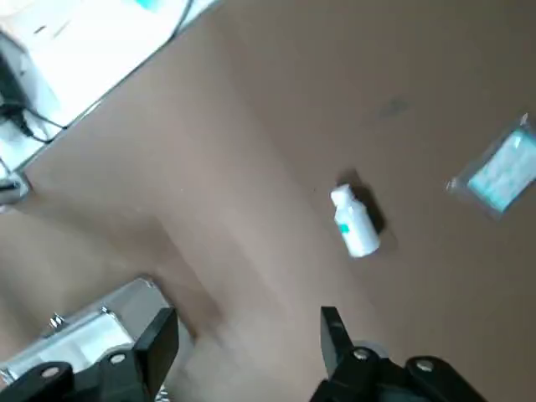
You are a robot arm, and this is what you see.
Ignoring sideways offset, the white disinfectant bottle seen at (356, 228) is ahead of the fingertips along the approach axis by 0.300 m.
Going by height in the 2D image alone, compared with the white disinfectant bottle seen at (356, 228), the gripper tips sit lower.
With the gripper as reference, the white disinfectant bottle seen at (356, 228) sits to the right.
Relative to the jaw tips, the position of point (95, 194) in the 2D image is higher.
